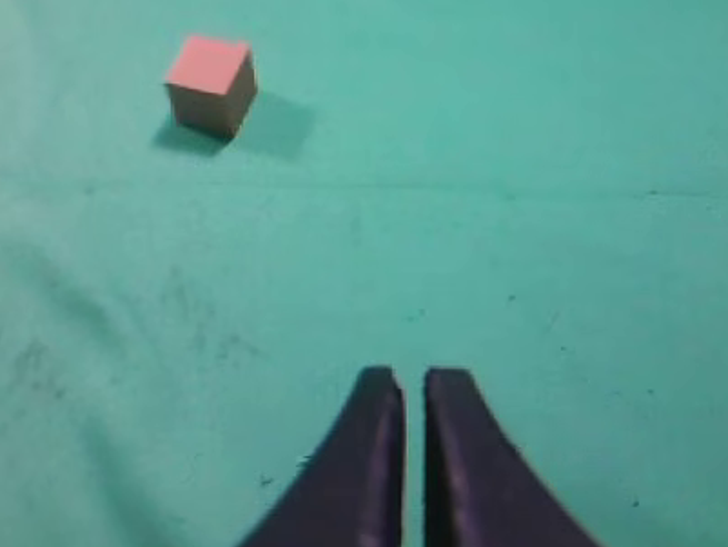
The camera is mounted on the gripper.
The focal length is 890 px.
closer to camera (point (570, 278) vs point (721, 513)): point (721, 513)
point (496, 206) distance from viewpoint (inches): 14.3
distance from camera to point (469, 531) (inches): 3.2
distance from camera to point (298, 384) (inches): 12.9
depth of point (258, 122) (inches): 15.6
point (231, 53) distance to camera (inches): 15.0
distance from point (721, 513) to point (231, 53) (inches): 10.2
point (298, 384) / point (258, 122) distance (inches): 5.1
